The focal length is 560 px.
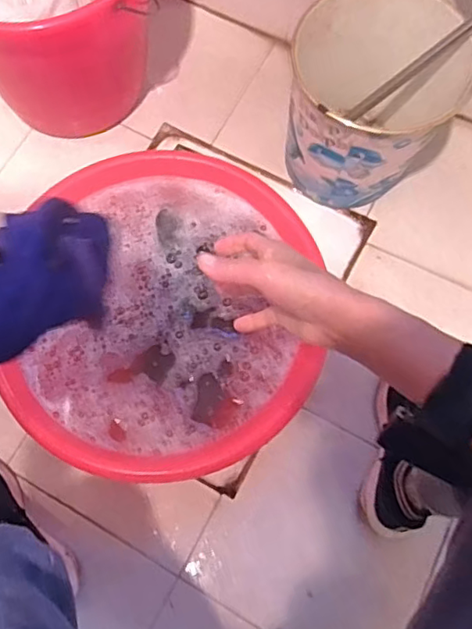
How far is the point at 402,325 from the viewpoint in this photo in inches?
15.26

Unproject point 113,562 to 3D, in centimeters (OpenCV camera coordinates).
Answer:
(-17.9, 36.1, 80.4)

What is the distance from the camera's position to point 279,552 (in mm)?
820

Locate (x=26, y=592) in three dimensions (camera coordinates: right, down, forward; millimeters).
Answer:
(-145, 193, 376)

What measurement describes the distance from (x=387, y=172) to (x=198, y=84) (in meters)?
0.432

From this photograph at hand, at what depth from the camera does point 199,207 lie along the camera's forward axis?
868 mm

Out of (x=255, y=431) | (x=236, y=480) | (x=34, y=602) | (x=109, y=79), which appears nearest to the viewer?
(x=34, y=602)

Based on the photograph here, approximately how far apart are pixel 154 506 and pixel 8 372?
296 millimetres

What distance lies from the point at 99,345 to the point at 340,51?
0.614 metres

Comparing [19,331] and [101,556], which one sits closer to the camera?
[19,331]

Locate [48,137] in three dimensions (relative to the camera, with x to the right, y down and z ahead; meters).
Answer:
(-0.350, -0.331, 1.012)

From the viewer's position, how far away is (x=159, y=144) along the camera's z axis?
1.033 m

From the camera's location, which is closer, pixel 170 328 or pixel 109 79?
pixel 170 328

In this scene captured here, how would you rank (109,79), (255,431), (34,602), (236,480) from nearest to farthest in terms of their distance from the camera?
(34,602), (255,431), (236,480), (109,79)

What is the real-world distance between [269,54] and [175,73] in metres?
0.187

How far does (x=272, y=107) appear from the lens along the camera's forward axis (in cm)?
104.9

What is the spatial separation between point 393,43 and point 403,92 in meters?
0.108

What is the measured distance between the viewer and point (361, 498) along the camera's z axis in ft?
2.730

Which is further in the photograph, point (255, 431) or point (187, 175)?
point (187, 175)

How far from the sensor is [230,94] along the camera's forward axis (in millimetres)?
1077

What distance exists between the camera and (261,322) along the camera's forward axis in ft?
1.684

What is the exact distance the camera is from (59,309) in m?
0.407

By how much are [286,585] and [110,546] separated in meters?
0.259
